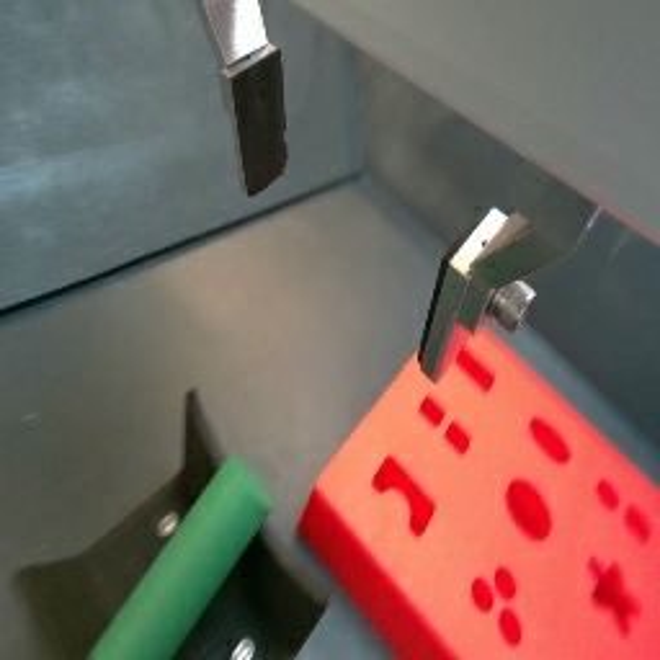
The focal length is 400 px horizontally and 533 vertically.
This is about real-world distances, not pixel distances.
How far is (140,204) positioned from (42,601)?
0.27 meters

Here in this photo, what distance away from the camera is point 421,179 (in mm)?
567

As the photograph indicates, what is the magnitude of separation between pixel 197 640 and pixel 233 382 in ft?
0.50

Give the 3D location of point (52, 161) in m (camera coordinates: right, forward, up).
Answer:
(-0.227, 0.336, 0.107)

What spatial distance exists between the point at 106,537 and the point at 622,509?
38.6cm

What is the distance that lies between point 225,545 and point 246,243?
0.29m

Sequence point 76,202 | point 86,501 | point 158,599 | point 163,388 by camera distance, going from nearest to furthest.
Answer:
point 158,599
point 86,501
point 163,388
point 76,202

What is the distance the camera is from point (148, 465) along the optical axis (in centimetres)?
28.6

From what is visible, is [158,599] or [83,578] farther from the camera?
[83,578]

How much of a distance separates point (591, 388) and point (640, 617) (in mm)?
251

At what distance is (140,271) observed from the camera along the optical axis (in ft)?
1.25

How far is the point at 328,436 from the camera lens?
343mm

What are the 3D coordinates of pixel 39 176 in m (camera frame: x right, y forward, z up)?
(-0.234, 0.329, 0.095)

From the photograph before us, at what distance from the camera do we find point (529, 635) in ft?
0.81

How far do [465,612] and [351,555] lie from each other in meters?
0.07

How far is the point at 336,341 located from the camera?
1.331ft

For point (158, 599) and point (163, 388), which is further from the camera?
point (163, 388)

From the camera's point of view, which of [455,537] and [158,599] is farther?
[455,537]

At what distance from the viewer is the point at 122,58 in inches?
14.86

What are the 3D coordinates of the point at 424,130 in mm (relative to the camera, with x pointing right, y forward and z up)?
(139, 549, 205)

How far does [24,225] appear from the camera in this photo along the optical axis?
32.1 centimetres

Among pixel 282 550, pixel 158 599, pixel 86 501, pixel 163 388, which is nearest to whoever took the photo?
pixel 158 599

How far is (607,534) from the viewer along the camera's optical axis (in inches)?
12.03
